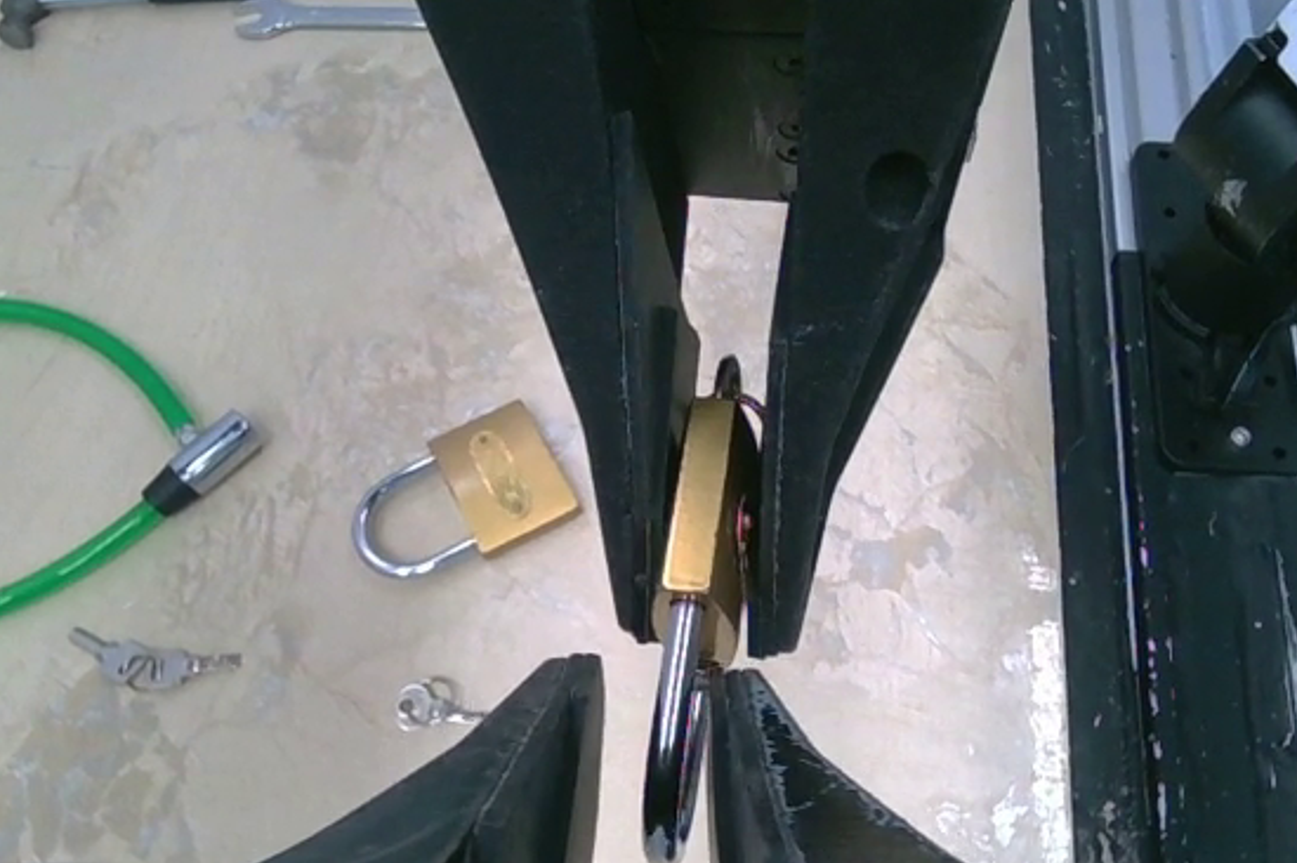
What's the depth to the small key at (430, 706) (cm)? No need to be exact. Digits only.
45
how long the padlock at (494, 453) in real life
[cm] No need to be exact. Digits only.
10
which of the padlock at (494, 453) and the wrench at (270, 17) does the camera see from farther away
wrench
